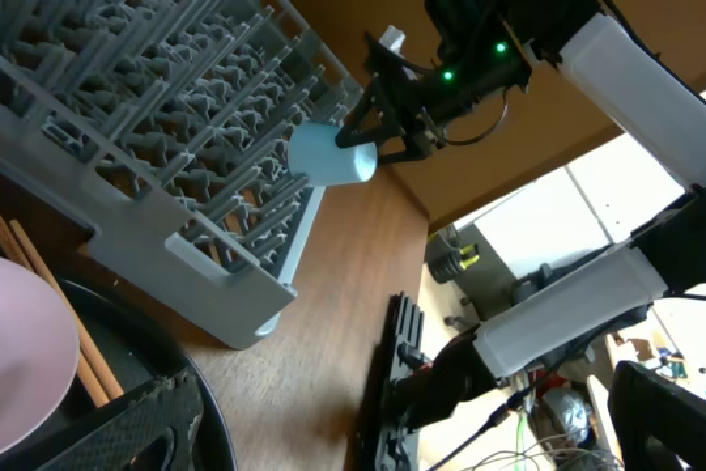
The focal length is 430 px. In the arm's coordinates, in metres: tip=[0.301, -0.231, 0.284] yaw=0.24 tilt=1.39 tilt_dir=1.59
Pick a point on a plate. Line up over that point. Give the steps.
Plate: pixel (33, 334)
Spot straight below the gripper: below the image
Error right in the image: about -0.047 m
Error up in the image: about 0.106 m
Image right, in the arm's axes = (cos(yaw), sin(yaw)) = (cos(0.24), sin(0.24)) = (0.971, 0.238)
Image up, in the arm's axes = (-sin(yaw), cos(yaw)) = (-0.238, 0.971)
Move = error right * image right + error up * image up = -0.047 * (0.971, 0.238) + 0.106 * (-0.238, 0.971) = (-0.071, 0.092) m
Goal = tip + move = (0.301, -0.231) + (-0.071, 0.092) = (0.230, -0.139) m
Distance to move = sqrt((-0.071)^2 + 0.092^2) = 0.116 m
Lined up before the move (within 0.02 m)? 0.116 >= 0.02, so no
